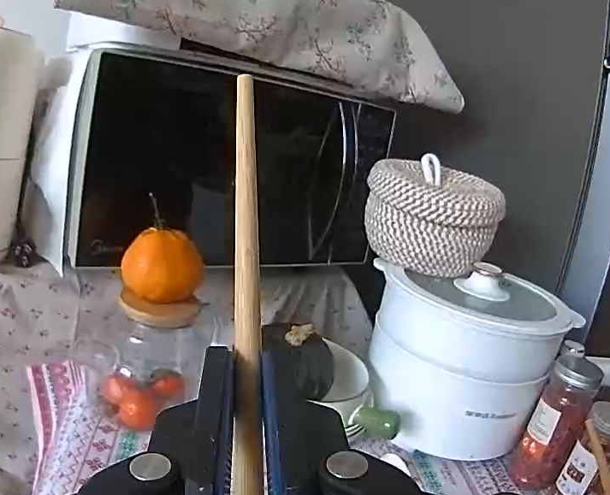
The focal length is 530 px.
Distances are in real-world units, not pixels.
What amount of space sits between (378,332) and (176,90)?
1.173ft

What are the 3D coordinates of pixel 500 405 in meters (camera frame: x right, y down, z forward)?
(0.210, 0.168, 0.516)

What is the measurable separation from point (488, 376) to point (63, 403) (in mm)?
485

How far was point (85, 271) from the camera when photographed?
23.55 inches

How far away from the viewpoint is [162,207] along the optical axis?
0.60 m

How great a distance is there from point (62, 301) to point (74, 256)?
88mm

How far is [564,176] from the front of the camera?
0.74 metres

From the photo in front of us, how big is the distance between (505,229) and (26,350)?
2.420ft

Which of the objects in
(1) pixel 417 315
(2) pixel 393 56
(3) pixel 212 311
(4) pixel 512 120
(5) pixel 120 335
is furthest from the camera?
(4) pixel 512 120

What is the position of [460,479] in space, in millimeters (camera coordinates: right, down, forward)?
(175, 252, 519)

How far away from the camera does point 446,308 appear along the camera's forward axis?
20.05 inches

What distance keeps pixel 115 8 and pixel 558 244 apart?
2.270 ft

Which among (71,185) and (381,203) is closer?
(71,185)

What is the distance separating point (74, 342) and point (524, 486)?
569mm

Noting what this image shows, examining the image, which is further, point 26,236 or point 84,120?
point 26,236

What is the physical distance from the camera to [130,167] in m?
0.55

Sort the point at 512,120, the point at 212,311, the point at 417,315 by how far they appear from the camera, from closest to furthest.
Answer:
the point at 417,315 < the point at 212,311 < the point at 512,120

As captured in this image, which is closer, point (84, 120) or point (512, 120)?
point (84, 120)

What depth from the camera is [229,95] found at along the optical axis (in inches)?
23.59

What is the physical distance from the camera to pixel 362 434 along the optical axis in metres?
0.58

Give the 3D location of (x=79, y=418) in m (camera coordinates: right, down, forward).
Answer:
(-0.227, 0.178, 0.482)

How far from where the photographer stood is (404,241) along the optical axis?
1.939ft

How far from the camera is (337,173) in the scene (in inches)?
29.13
